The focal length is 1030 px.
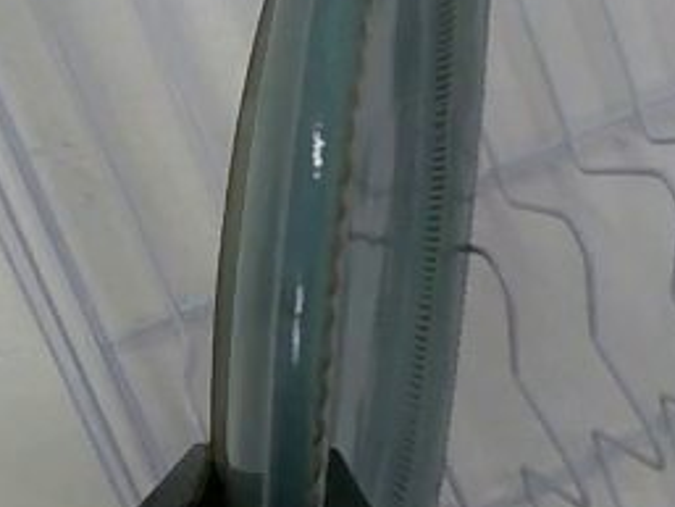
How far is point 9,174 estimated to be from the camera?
0.33m

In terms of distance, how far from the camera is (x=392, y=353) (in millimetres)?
206

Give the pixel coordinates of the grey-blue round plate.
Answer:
(350, 203)

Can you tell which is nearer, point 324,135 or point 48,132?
point 324,135

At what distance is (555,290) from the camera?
37.7 cm

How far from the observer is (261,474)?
10.8cm

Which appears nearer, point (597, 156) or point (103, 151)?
point (103, 151)

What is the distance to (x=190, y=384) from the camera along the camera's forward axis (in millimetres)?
337

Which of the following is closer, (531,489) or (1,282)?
(1,282)

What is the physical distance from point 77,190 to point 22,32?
0.171 feet

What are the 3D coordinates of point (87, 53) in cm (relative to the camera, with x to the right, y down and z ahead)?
(-8.0, -6.4, 33.4)

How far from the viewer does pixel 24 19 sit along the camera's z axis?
0.33 m

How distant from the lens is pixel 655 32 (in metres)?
0.39

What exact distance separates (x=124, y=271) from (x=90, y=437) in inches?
2.15

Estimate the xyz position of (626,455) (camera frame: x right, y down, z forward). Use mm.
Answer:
(108, 76, 383)

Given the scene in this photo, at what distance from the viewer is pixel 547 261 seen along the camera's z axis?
37.7 centimetres

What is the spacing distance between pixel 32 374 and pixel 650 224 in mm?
229

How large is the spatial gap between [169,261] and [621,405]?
6.92 inches
